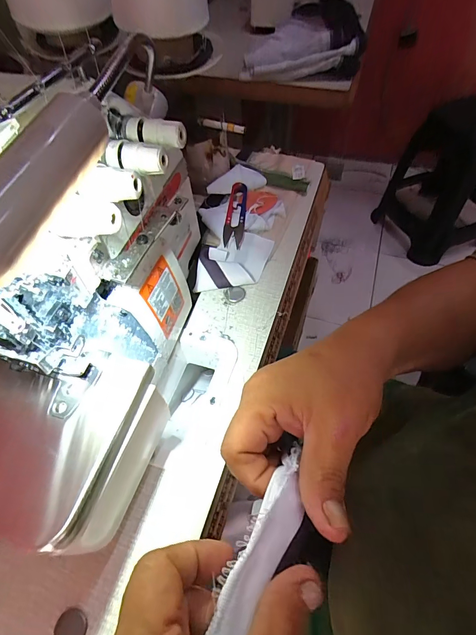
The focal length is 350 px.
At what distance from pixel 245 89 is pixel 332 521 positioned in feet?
2.710

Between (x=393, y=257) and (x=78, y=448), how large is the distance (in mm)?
1485

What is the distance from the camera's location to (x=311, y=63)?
68.5cm

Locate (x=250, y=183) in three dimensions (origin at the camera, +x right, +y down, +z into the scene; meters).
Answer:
(0.017, -0.189, 0.485)

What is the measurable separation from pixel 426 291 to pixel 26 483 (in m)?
0.319

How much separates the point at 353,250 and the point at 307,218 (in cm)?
114.9

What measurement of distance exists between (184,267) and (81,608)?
0.307m

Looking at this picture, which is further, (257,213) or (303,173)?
(303,173)

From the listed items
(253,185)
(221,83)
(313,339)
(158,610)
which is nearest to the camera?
(158,610)

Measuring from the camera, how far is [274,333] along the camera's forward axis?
0.372 metres

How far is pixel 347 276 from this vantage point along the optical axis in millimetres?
1406

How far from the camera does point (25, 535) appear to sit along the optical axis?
0.583 ft

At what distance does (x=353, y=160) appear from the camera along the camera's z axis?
181.4 centimetres

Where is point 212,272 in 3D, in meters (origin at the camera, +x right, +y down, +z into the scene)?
(-0.030, -0.051, 0.393)

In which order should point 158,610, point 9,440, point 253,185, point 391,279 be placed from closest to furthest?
point 158,610 → point 9,440 → point 253,185 → point 391,279

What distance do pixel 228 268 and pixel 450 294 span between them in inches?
8.66

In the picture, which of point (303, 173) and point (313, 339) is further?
point (313, 339)

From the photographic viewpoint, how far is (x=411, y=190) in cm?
165.8

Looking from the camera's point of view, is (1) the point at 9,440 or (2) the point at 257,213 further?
(2) the point at 257,213

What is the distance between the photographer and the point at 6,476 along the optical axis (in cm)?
19.4

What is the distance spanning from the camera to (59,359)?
8.85 inches

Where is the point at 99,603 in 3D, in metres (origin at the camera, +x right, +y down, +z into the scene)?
(-0.097, 0.200, 0.243)

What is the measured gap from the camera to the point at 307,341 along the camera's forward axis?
1.236 metres
